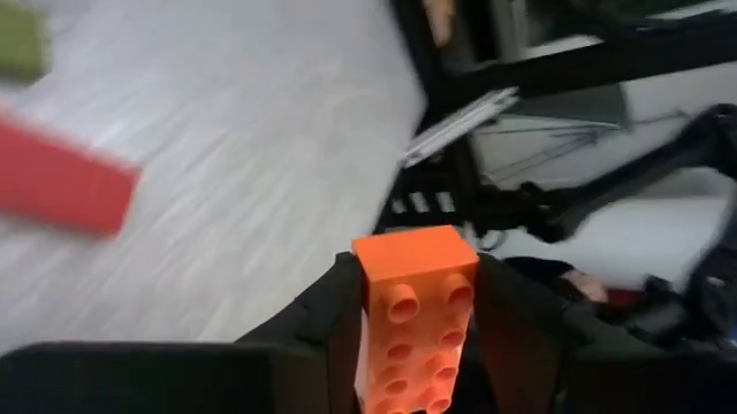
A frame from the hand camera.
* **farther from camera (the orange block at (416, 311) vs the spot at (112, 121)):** The spot at (112, 121)
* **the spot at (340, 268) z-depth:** 95 mm
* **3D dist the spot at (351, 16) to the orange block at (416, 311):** 330 mm
